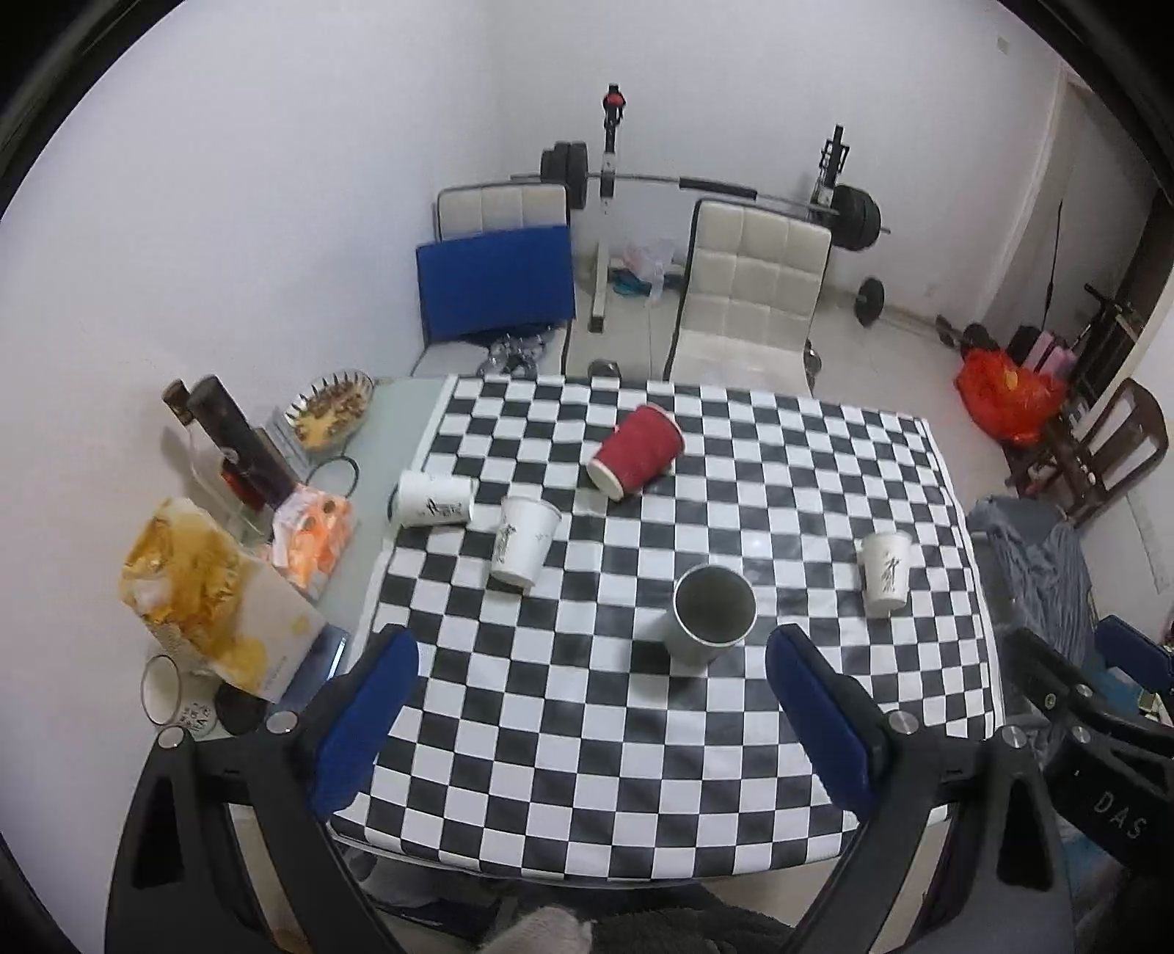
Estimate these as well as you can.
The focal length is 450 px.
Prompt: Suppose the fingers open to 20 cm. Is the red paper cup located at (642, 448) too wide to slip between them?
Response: nope

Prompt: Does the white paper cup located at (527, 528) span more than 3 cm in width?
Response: yep

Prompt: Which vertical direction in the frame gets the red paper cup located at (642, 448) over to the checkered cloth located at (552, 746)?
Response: down

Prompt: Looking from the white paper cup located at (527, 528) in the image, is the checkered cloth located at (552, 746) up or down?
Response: down

